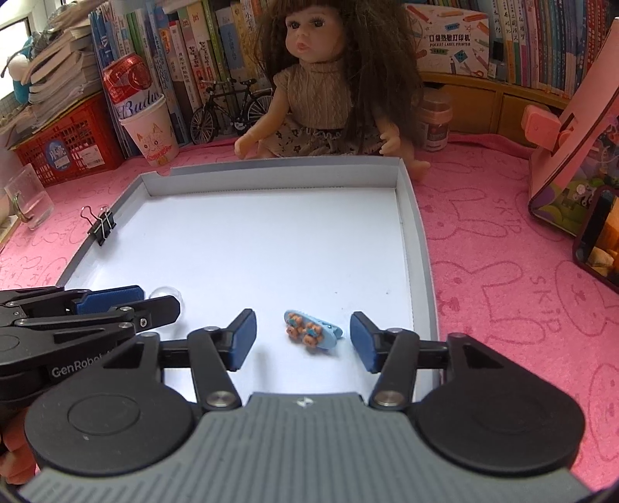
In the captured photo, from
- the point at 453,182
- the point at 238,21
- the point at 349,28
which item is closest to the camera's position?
the point at 349,28

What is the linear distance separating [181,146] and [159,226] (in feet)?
0.756

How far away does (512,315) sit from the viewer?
0.167 m

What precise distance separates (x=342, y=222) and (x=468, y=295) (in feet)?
0.404

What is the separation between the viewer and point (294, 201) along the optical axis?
0.910 ft

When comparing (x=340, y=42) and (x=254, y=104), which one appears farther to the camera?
(x=254, y=104)

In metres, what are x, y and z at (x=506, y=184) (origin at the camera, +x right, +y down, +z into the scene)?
(0.231, -0.072, 0.269)

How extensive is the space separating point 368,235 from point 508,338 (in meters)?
0.139

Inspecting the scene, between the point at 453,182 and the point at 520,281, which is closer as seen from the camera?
the point at 520,281

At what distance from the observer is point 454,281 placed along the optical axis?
197 millimetres

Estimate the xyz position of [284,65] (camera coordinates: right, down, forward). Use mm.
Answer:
(-26, -216, 296)

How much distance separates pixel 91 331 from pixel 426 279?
0.597ft

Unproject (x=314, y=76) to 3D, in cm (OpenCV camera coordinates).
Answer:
(0.9, -18.6, 27.7)

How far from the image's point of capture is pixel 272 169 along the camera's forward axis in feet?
0.931

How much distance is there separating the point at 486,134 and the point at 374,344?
14.84 inches

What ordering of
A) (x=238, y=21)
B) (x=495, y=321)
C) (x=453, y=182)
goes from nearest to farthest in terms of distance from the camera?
1. (x=495, y=321)
2. (x=453, y=182)
3. (x=238, y=21)

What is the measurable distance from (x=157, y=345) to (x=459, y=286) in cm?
19.7

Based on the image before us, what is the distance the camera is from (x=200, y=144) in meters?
0.420

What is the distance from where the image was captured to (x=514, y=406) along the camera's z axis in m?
0.044

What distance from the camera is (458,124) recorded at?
33.8 centimetres

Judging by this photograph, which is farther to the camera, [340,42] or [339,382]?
[340,42]

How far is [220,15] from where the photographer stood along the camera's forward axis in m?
0.314

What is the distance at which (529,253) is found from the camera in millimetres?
201
